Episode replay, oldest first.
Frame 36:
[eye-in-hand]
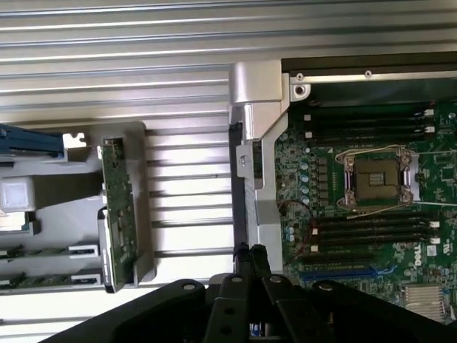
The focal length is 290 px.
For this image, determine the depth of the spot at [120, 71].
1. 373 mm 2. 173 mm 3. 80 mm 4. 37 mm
1
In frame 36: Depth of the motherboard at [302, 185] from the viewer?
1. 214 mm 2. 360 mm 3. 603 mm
2
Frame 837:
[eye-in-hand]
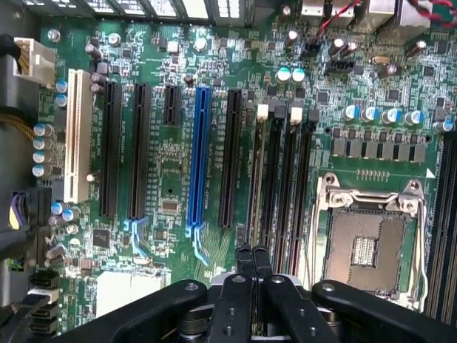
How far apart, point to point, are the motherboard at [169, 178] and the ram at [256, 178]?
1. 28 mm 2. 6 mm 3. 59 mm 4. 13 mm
3
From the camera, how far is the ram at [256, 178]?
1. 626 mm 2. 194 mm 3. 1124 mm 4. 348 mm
2
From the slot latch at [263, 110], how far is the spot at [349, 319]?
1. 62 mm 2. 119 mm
2
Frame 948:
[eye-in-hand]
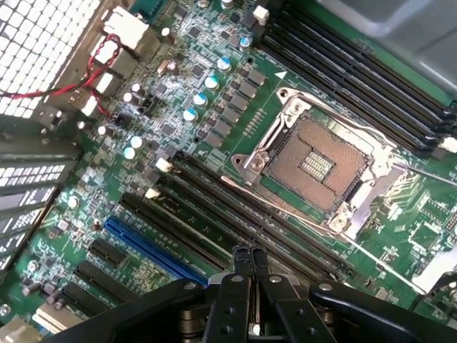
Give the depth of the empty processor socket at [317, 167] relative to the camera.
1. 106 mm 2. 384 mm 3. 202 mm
3
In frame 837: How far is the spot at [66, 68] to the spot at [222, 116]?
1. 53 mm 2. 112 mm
2
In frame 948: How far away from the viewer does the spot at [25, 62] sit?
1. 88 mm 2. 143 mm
2
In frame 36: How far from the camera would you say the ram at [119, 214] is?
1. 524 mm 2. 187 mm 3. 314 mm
3
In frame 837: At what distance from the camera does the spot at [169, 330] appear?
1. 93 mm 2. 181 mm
1
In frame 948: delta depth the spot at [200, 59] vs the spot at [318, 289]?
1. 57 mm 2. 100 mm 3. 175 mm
2
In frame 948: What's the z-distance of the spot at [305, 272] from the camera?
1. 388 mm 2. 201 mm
2
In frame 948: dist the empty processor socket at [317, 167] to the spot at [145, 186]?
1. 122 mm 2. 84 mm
1
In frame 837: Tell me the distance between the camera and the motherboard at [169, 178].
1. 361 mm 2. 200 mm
2
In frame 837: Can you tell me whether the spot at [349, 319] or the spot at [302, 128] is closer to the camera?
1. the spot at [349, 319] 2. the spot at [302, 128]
1
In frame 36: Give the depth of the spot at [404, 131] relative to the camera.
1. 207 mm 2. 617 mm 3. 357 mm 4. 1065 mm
3
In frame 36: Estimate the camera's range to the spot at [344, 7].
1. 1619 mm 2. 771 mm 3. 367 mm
3
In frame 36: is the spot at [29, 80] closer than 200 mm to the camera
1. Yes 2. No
2
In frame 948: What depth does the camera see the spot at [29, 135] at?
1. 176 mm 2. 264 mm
1
